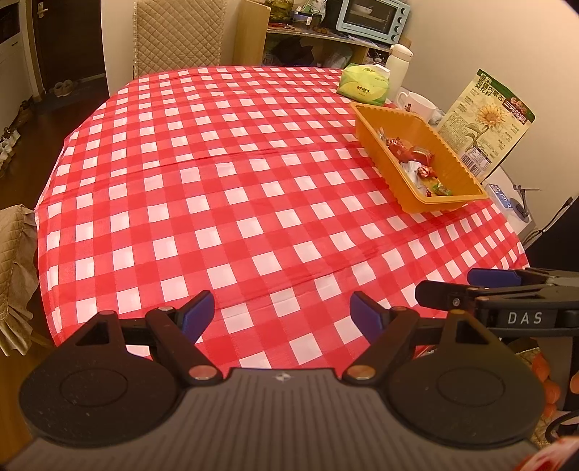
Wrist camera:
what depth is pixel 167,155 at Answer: Its depth is about 40.2 cm.
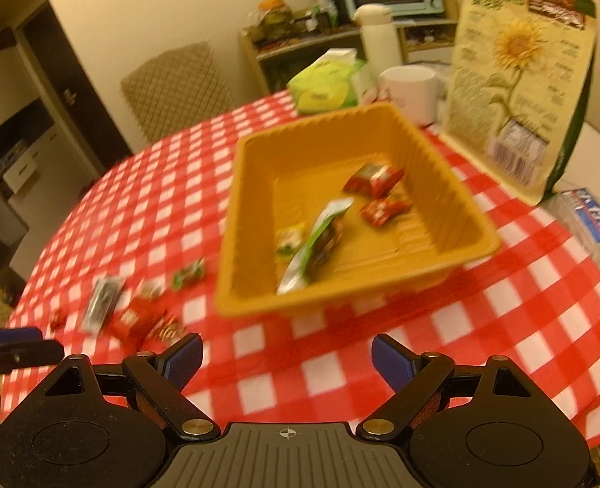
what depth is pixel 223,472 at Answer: Its depth is about 4.1 cm.
